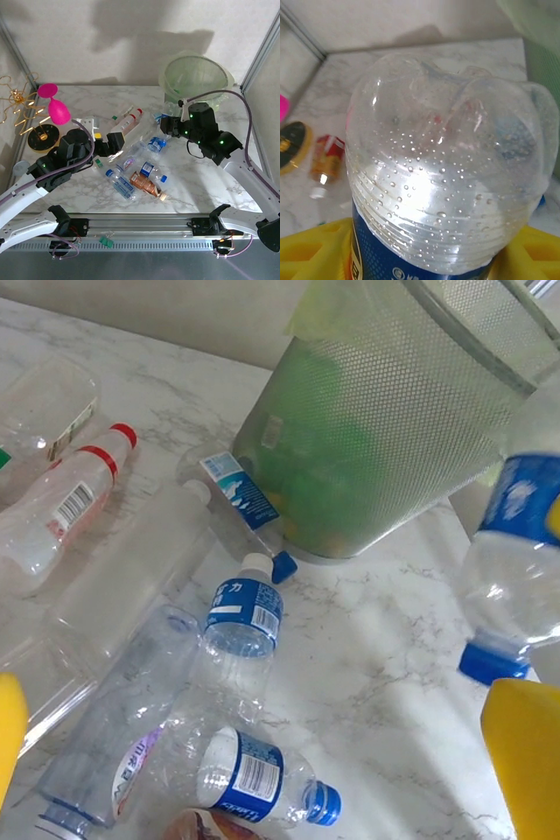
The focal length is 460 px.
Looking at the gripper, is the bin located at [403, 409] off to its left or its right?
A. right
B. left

A

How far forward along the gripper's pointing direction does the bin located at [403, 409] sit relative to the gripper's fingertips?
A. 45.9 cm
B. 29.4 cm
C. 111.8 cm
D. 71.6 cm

B

